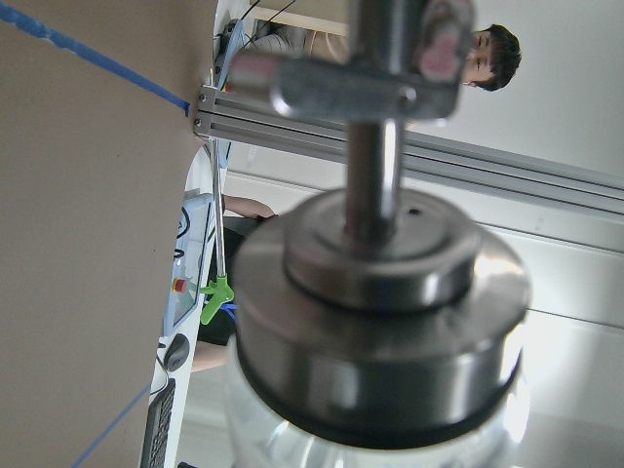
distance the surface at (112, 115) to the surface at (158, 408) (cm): 85
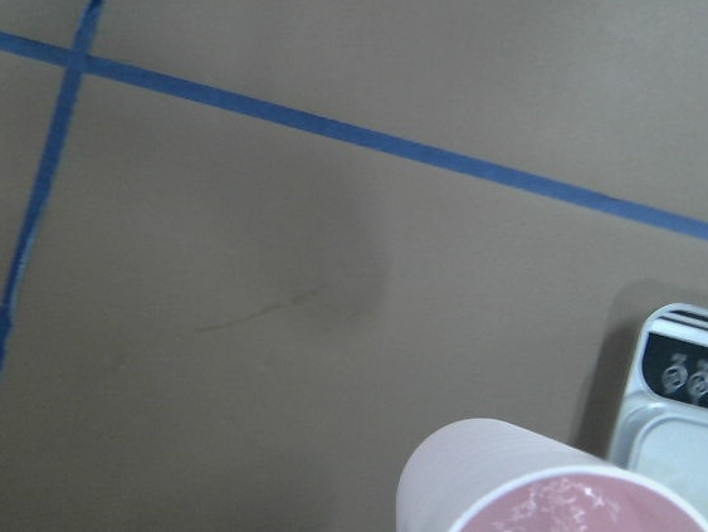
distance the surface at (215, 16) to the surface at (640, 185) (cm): 25
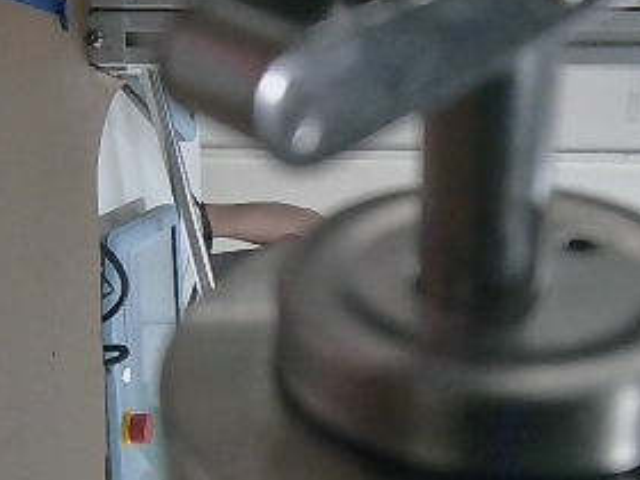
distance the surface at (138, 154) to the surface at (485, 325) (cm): 93
